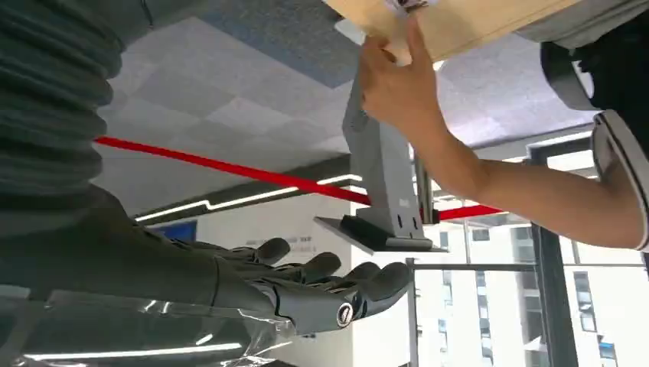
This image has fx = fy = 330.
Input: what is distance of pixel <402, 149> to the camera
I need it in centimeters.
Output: 141.6 centimeters.
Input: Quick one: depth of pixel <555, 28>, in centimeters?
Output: 65.4 centimeters.
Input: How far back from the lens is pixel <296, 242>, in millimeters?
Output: 3996 millimeters.
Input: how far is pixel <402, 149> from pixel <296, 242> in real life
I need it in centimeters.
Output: 279.7 centimeters.
